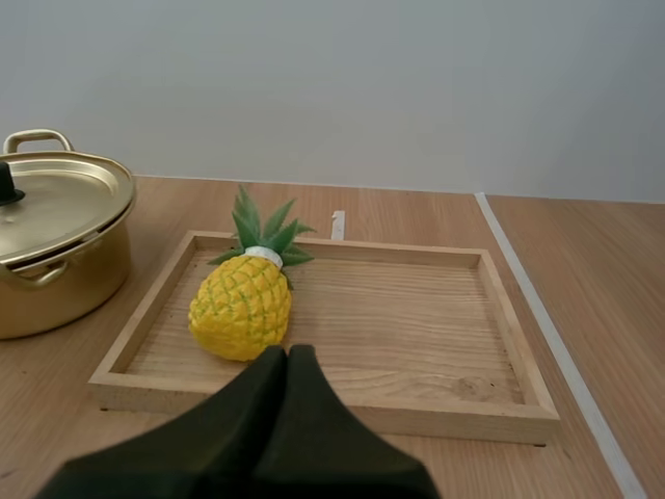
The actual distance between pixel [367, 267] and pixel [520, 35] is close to 26.9 centimeters.
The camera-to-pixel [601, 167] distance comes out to 45.5 centimeters.
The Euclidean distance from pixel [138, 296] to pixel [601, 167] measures 49.6 centimeters.
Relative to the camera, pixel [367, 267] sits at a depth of 34.5 centimeters.
